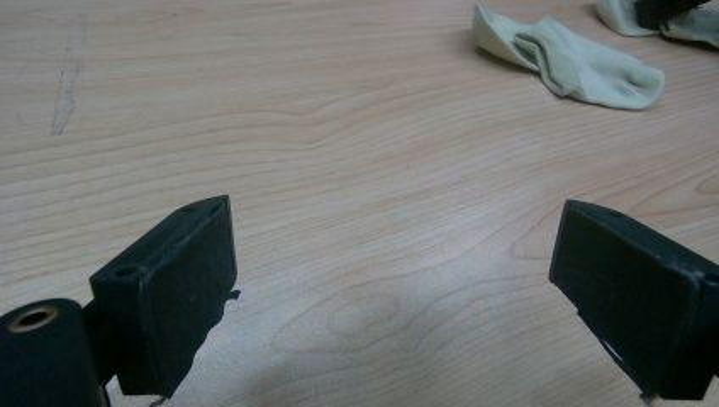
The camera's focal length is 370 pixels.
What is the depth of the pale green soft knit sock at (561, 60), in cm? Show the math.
True span: about 12.5 cm
Opposite edges: (475, 20), (652, 102)
Span in the image = sqrt((652 - 475)^2 + (102 - 20)^2) = 195 px
Distance from the camera = focal length * true span / span in the image = 370 * 12.5 / 195 = 23.7 cm
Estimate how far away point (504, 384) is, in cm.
11.5
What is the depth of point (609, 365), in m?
0.121
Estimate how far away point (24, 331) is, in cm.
5.4
